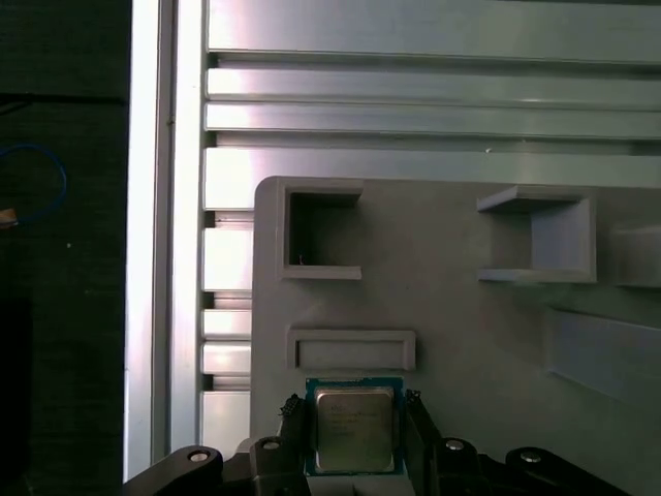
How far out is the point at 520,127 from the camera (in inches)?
8.19

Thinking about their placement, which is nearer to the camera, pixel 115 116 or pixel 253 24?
pixel 253 24

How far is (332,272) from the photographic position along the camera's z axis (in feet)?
0.513

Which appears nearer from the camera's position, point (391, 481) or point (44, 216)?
point (391, 481)

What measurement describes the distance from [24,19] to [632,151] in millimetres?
1381

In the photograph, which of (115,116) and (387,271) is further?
(115,116)

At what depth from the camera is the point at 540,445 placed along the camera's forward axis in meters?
0.197

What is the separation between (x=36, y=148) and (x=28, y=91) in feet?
0.491

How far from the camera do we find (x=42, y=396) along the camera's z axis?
3.331 feet

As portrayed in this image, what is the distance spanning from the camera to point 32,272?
3.376ft

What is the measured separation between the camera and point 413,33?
207mm

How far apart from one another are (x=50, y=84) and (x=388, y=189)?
1.210 meters

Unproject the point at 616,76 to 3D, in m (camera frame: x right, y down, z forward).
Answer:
(0.150, -0.093, 0.212)

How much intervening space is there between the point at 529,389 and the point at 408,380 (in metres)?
0.060

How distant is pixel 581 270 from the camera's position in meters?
0.161

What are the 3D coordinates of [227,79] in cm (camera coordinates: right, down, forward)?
(-5.2, -8.7, 20.3)

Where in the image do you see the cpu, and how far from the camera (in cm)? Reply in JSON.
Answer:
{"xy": [353, 428], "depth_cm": 14.8}

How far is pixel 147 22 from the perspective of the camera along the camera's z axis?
0.665 feet
